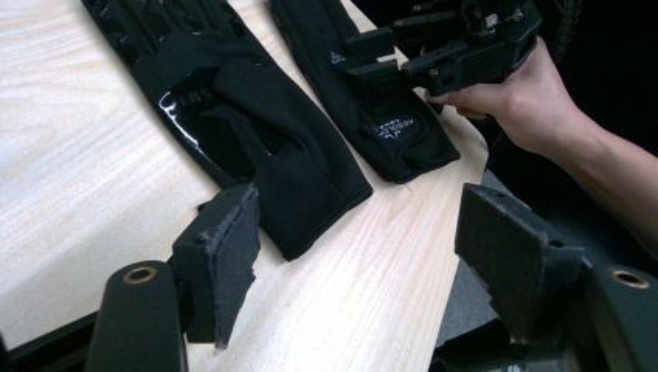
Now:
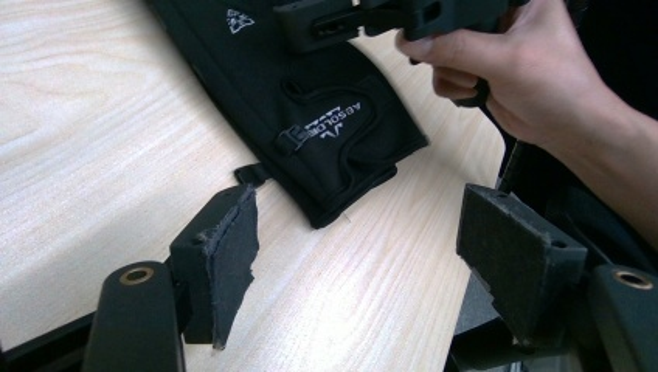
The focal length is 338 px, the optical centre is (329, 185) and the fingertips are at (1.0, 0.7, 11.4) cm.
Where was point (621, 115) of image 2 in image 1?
[591, 137]
